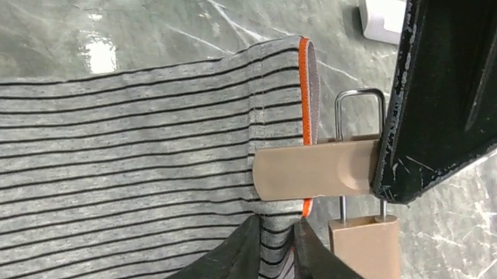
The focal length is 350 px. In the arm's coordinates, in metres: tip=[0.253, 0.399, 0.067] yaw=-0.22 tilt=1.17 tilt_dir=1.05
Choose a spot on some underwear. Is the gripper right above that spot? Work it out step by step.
Underwear: pixel (126, 165)
Where the gripper would land: (275, 224)
Offset right in the image ≈ -0.055 m
Offset up in the image ≈ 0.027 m
Image right, in the arm's axes = (cos(yaw), sin(yaw)) = (cos(-0.22), sin(-0.22)) = (0.976, -0.218)
Image up, in the arm's axes = (-sin(yaw), cos(yaw)) = (0.218, 0.976)
Move = offset right · image right + offset up · image up = -0.055 · (0.976, -0.218) + 0.027 · (0.218, 0.976) = (-0.048, 0.038) m
Goal = tip + move = (0.253, 0.399) + (-0.048, 0.038) = (0.205, 0.437) m
Distance to move = √((-0.048)² + 0.038²) = 0.061 m
Lined up (within 0.02 m)? 0.061 ≥ 0.02, so no
